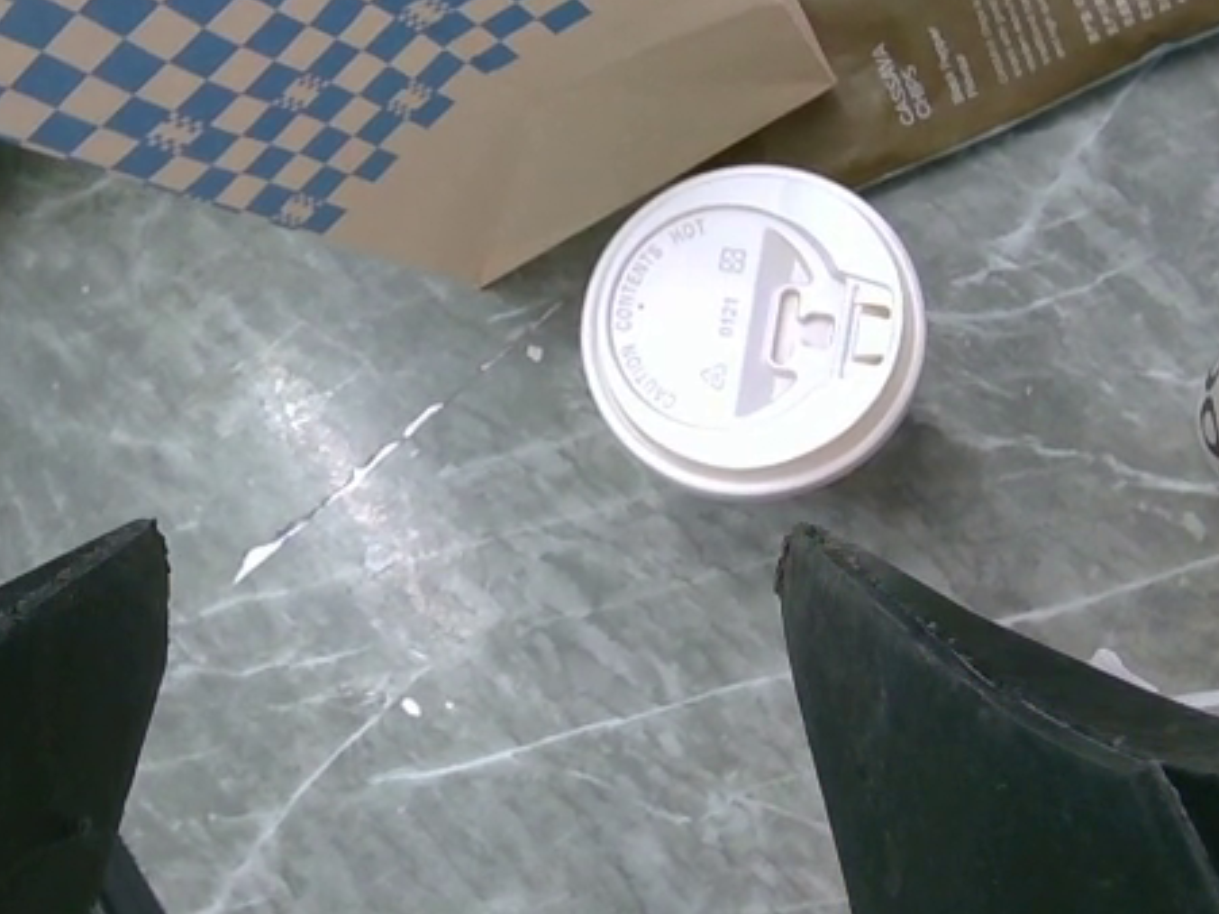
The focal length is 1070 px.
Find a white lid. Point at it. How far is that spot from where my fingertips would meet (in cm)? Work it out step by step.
Where the fingertips would meet: at (474, 548), depth ≈ 14.9 cm
White lid: at (752, 315), depth ≈ 27.4 cm
Ahead = object depth - fingertip depth = 27.4 - 14.9 = 12.5 cm
Right of the fingertips ≈ 6.7 cm
Down from the fingertips ≈ -4.5 cm
Straight-line distance = √(ahead² + right² + down²) = √(12.5² + 6.7² + (-4.5)²) = 14.9 cm
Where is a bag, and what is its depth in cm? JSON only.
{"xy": [417, 17], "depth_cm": 25.4}
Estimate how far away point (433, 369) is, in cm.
42.0
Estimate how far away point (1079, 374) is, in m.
0.36
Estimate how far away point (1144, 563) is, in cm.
34.5
